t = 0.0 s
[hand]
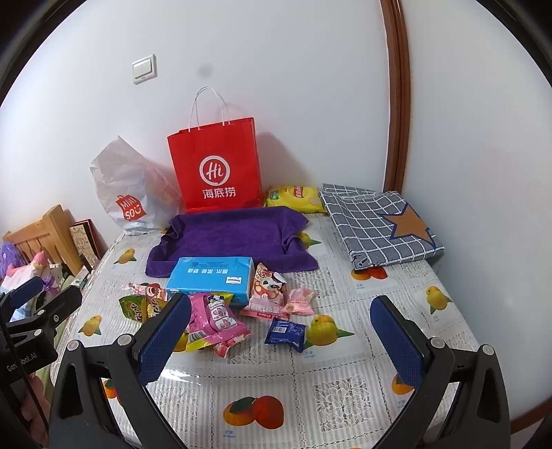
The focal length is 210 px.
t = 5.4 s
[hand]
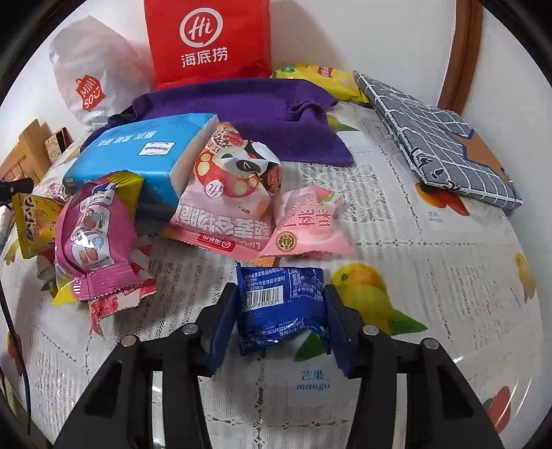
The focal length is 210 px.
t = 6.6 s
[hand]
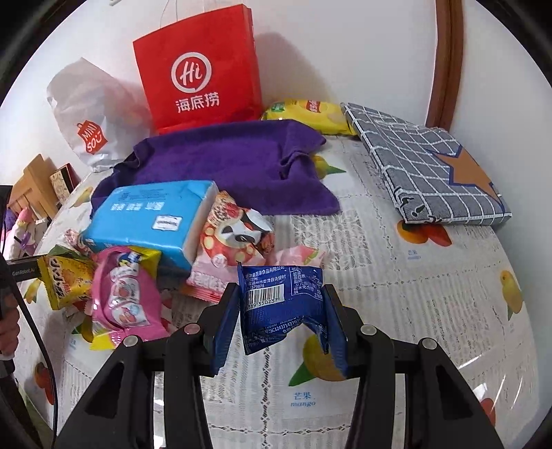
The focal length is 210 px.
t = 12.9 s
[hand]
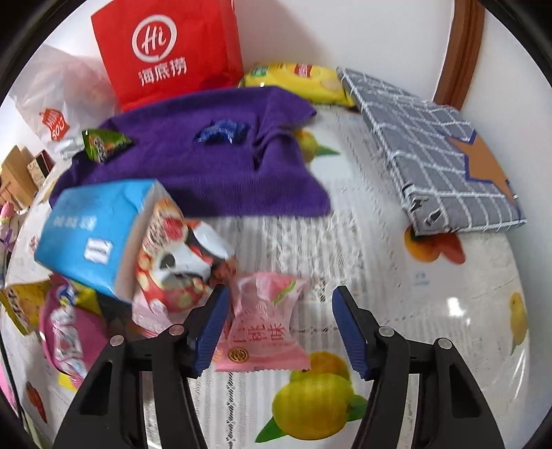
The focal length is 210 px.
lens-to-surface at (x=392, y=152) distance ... 17.8 cm
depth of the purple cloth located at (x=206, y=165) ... 20.6 cm
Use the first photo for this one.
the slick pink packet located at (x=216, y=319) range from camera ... 27.9 cm
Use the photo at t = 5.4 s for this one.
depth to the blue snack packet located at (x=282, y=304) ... 10.1 cm
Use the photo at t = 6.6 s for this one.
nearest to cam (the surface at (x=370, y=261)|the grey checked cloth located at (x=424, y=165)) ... the surface at (x=370, y=261)
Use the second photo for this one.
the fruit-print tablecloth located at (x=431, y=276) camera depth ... 13.0 cm
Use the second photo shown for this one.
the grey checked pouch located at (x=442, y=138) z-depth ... 24.1 cm
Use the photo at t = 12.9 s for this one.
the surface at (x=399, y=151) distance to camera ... 17.6 cm
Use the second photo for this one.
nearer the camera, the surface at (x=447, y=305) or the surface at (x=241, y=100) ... the surface at (x=447, y=305)
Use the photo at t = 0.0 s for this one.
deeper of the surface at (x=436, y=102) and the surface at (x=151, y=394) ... the surface at (x=436, y=102)
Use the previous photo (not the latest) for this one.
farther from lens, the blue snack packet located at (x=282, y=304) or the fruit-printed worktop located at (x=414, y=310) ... the fruit-printed worktop
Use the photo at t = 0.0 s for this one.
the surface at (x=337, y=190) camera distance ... 65.8 cm
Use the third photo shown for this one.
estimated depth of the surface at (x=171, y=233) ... 15.4 cm
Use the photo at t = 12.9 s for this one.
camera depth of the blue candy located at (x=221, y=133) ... 21.2 cm
